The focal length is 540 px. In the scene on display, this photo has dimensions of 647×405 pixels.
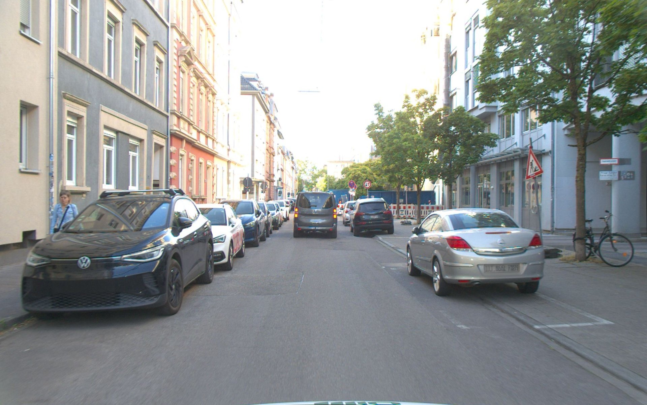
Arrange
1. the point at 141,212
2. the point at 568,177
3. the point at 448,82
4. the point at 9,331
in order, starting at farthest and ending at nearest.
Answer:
the point at 448,82
the point at 568,177
the point at 141,212
the point at 9,331

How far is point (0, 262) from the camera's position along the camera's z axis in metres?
11.0

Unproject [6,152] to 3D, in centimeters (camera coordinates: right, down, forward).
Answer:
(-646, -89, 1091)

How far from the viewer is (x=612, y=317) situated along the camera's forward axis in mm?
7203

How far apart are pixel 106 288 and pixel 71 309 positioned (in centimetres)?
46

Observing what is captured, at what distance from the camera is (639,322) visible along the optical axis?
6883mm

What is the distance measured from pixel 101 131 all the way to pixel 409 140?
25040 mm

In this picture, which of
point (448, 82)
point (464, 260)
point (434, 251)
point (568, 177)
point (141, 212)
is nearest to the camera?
point (141, 212)

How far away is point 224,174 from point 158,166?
16.4 m

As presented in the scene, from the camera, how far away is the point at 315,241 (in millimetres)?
20125

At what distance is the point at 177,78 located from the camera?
24496 mm

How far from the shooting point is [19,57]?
1140 centimetres

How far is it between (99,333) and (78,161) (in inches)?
386

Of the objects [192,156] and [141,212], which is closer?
[141,212]

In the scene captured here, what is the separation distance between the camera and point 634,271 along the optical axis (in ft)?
36.7

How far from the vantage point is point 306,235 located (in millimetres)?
24156

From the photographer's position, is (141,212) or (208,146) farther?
(208,146)

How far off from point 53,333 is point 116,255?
1136mm

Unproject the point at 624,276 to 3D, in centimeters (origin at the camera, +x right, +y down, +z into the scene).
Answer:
(569, 142, 1046)

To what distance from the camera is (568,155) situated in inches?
914

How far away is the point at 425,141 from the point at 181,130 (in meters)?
11.7

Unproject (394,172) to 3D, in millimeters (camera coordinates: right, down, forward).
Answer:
(4278, -1651, 35266)

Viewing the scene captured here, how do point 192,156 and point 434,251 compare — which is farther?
point 192,156
